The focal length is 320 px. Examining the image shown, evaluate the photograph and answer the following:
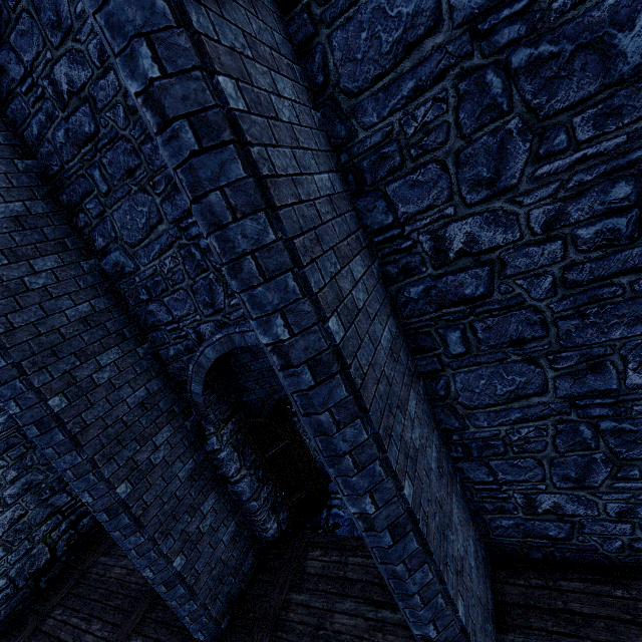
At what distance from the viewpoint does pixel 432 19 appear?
2488 millimetres

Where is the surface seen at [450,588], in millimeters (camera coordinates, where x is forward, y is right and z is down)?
(2871, 1162, 2391)

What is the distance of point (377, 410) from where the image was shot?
2.44 meters

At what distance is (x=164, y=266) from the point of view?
179 inches

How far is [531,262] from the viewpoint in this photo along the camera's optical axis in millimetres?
2936

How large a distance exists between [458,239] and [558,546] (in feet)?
13.9

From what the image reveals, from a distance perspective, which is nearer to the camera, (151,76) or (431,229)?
(151,76)

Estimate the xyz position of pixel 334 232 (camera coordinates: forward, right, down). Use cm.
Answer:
(259, 11, -72)

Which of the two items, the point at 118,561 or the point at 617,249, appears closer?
the point at 617,249

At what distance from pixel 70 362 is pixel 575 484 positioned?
6475 millimetres

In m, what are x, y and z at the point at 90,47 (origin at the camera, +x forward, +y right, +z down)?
(3.57, -2.56, -3.04)

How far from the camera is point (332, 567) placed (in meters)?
5.45

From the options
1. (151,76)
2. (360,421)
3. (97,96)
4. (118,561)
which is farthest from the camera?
(118,561)

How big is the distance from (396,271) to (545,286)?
136cm

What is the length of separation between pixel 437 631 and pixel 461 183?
3940 mm

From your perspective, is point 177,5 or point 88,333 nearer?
point 177,5

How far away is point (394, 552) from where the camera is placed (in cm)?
251

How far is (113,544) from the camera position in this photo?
27.6ft

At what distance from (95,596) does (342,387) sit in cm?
899

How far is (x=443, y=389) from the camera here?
3.79 metres

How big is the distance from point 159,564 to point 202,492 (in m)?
1.07

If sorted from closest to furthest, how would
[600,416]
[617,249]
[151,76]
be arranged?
1. [151,76]
2. [617,249]
3. [600,416]

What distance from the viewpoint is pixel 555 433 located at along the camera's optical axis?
3535 mm
